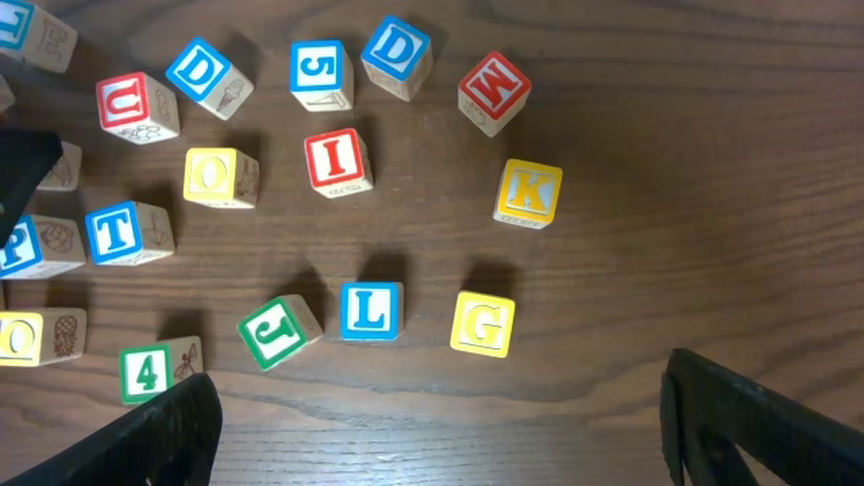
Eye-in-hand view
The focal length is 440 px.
**Question:** Panning which way, right or left, would carry the yellow-framed cube located at <223, 173> out of view before it ever reaches the centre?
**Answer:** right

**Question:** Compared with panning right, does panning the camera left carry less or more chance of the yellow-framed cube located at <223, 173> blocking the middle of the view?
**Answer:** more

**Question:** If I add a logo on one half, which half makes it overlap the red-faced cube located at <137, 101>, left or right?
**Answer:** left

**Question:** If x runs from the photo's left edge rightward, is the red-faced cube located at <137, 101>'s x minus the yellow cube located at <483, 311>'s x negative?
**Answer:** yes

